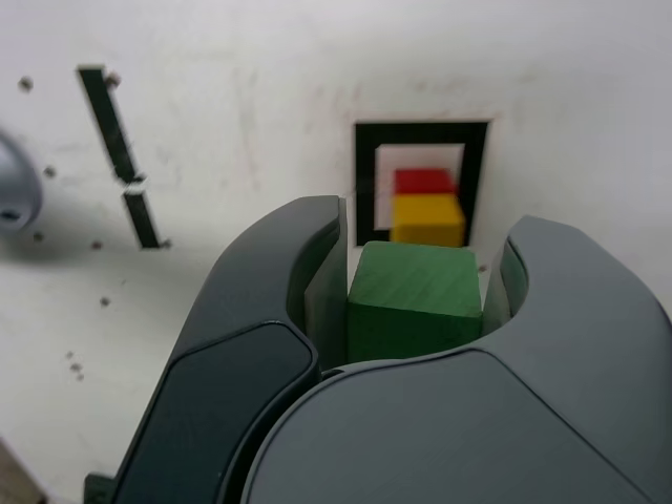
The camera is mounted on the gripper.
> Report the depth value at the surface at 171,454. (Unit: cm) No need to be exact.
6 cm
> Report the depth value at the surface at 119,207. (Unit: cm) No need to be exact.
33 cm
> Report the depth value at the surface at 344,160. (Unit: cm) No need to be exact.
31 cm
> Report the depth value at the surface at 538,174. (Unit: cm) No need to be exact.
30 cm
